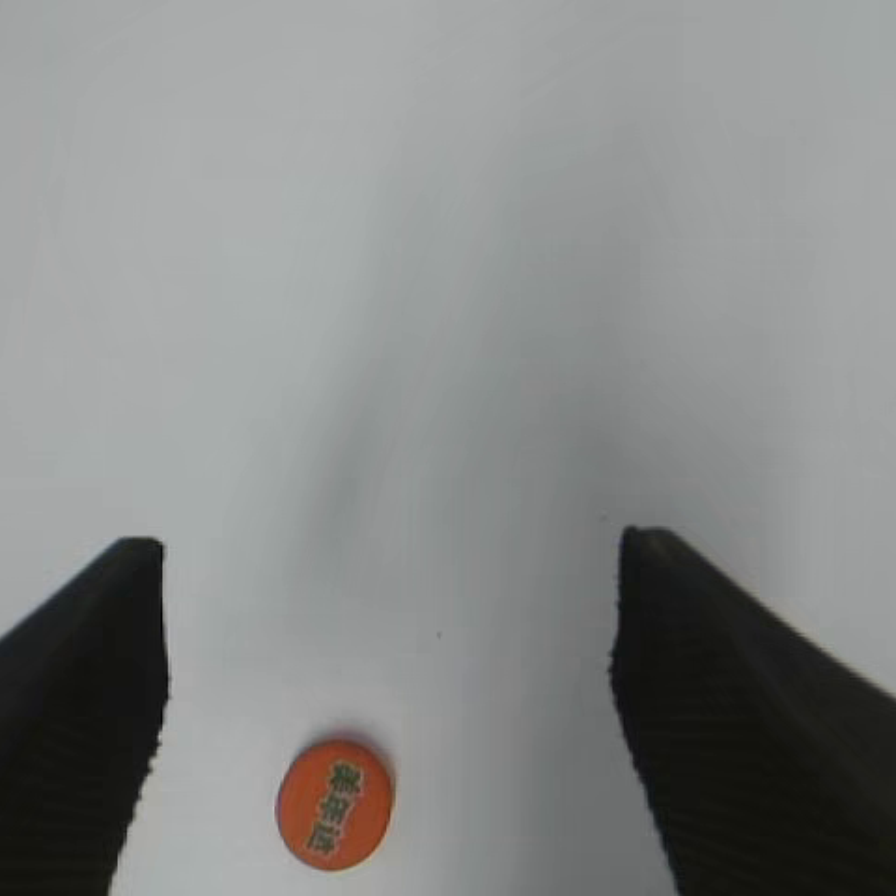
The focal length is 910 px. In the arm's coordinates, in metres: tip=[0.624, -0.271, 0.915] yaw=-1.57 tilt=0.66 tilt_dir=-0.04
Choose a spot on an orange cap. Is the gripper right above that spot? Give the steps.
Orange cap: pixel (336, 788)
Where the gripper would land: (372, 621)
Gap right in the image ~ -0.009 m
Gap up in the image ~ -0.040 m
Image right, in the arm's axes = (cos(yaw), sin(yaw)) = (cos(-1.57), sin(-1.57)) = (0.001, -1.000)
Image up, in the arm's axes = (-sin(yaw), cos(yaw)) = (1.000, 0.001)
Move = gap right * image right + gap up * image up = -0.009 * (0.001, -1.000) + (-0.040) * (1.000, 0.001) = (-0.040, 0.009) m
Goal = tip + move = (0.624, -0.271) + (-0.040, 0.009) = (0.584, -0.262) m
Distance to move = sqrt((-0.040)**2 + 0.009**2) = 0.041 m
Lined up (within 0.02 m)? 0.041 >= 0.02, so no
